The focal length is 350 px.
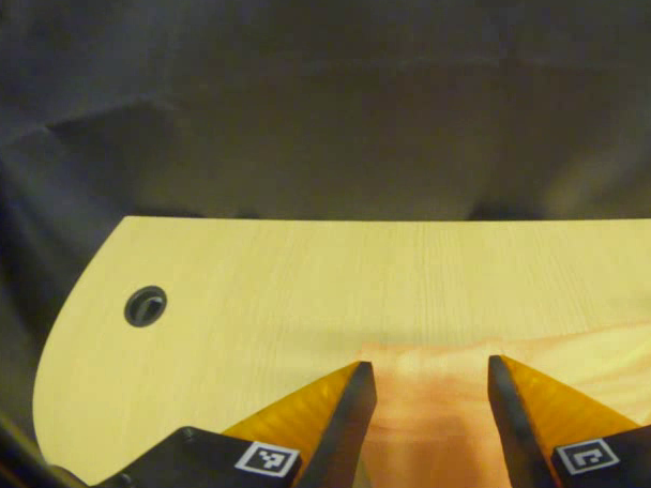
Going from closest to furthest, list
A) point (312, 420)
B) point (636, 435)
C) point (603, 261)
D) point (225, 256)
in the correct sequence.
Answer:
1. point (636, 435)
2. point (312, 420)
3. point (603, 261)
4. point (225, 256)

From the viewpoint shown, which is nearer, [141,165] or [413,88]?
[413,88]

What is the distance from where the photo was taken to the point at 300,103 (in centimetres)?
30.6

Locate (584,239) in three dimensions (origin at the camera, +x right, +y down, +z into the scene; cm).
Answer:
(27.9, 0.0, 29.8)

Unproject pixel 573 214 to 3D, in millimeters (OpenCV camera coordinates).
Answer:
(283, -35, 319)

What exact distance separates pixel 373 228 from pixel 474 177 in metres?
0.128

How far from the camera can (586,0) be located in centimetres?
15.0

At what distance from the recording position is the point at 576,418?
0.076m

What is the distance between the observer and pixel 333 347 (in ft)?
0.902

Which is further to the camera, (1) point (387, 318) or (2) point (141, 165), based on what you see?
(2) point (141, 165)

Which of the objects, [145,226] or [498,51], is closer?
[498,51]

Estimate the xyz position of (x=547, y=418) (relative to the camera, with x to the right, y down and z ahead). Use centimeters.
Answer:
(6.6, 7.0, 8.3)

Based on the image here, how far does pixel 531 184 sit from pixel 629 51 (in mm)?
193

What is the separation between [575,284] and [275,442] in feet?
1.003

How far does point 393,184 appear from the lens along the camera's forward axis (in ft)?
1.151

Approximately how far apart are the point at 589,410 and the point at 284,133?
347 mm

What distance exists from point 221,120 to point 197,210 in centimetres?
15.8

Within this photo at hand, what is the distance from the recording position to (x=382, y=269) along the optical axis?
0.332 m

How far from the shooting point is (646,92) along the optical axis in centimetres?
18.5

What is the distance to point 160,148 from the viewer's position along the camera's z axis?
388 millimetres

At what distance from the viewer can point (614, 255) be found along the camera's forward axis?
0.271 m

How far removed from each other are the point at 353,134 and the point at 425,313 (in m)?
0.202

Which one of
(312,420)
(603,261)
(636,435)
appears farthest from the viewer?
(603,261)
